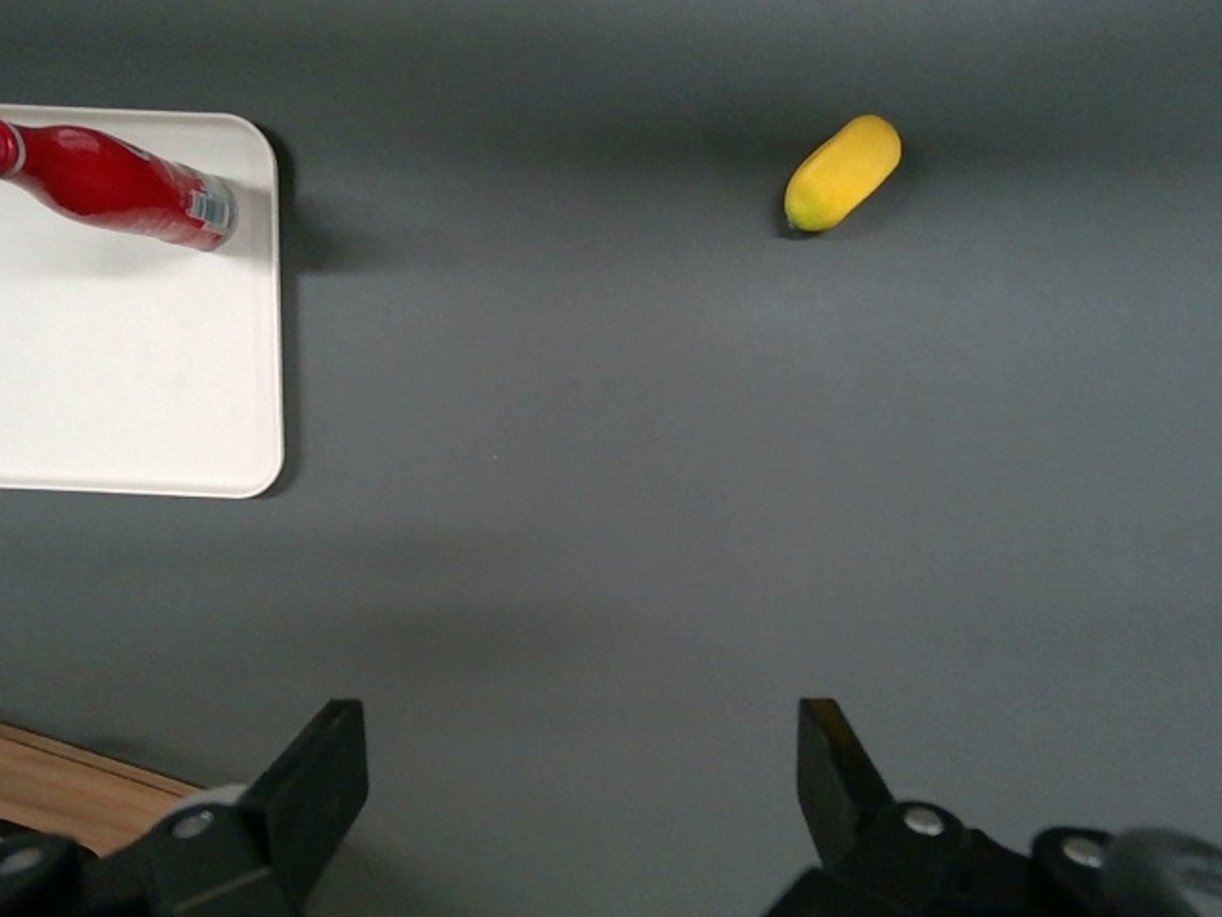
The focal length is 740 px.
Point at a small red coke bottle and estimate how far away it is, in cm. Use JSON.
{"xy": [121, 186], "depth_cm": 39.0}
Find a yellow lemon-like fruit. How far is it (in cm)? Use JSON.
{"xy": [841, 172], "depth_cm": 46.1}
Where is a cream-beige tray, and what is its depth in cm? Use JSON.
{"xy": [134, 383], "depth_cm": 52.8}
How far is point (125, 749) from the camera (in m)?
0.571
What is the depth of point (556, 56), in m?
0.494
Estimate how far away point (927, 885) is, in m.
0.081
